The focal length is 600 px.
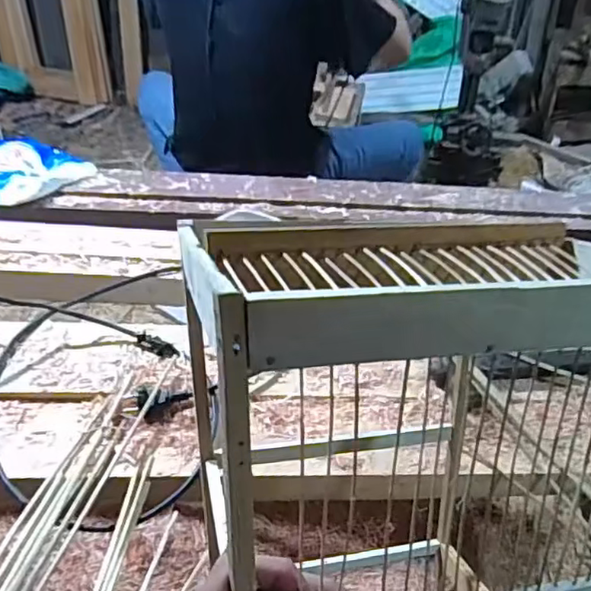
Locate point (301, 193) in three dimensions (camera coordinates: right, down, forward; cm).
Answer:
(2.1, -15.1, 109.6)

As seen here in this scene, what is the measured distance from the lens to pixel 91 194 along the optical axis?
1.074m

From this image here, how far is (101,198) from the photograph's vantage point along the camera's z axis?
1071mm

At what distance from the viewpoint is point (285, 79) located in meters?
1.568

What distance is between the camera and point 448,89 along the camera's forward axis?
2.570m

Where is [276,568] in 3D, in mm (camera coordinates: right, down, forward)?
(-8, 118, 238)

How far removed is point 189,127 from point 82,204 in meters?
0.665

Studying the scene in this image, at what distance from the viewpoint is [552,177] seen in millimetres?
2466

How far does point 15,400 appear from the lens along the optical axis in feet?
2.257

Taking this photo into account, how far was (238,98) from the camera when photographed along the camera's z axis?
1.553 m

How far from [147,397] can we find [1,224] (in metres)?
0.489

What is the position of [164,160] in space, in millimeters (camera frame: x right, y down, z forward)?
(-349, -340, 1907)

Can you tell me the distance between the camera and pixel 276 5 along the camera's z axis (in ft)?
4.921

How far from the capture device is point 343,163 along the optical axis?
177.7cm
